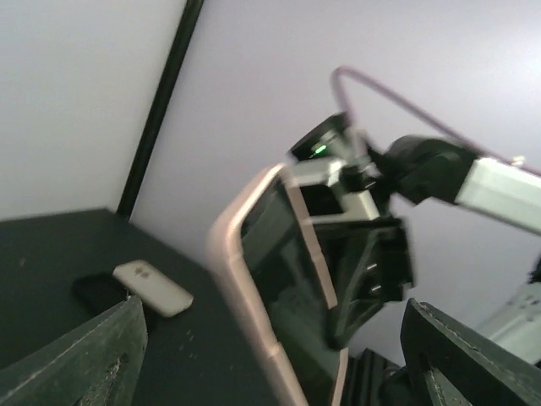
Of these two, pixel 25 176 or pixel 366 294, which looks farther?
pixel 25 176

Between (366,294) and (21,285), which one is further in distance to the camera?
(21,285)

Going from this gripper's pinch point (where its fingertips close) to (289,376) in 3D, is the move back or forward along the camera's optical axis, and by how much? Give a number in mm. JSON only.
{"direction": "forward", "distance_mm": 58}

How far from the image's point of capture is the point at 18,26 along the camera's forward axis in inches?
20.31

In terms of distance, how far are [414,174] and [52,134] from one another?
0.670 m

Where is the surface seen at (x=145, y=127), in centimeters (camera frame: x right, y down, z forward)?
(-32.8, -20.4, 86.8)

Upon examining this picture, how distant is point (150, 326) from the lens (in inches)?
21.28

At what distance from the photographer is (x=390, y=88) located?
68.3 centimetres

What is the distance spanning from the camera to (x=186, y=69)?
835 millimetres

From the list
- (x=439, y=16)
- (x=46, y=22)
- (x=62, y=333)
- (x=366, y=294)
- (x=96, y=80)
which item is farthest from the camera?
(x=96, y=80)

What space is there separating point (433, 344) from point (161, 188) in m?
0.894

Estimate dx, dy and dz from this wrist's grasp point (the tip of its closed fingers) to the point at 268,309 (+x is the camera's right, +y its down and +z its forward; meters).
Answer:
(-0.002, 0.013, 0.051)

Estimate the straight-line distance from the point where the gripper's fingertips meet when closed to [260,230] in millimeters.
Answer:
59

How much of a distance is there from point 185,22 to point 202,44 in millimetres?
63

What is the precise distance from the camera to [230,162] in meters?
0.826

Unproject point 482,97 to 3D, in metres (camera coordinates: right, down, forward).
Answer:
(0.403, -0.205, 0.627)

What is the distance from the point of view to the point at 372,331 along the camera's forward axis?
753mm

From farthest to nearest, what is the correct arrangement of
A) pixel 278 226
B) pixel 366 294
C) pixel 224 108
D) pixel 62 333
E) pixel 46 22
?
1. pixel 224 108
2. pixel 46 22
3. pixel 62 333
4. pixel 366 294
5. pixel 278 226

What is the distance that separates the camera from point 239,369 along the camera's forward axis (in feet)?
1.757

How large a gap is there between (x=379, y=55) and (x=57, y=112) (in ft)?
2.146

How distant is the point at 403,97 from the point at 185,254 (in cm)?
65.3

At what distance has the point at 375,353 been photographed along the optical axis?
74.5cm

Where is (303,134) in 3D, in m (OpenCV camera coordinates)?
(0.075, -0.161, 0.756)

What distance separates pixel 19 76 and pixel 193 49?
1.296 ft

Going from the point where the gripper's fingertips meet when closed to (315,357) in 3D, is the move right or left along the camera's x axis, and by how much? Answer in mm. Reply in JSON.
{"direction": "right", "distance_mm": 24}

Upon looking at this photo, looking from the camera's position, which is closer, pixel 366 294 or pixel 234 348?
pixel 366 294

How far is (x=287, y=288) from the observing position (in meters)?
0.168
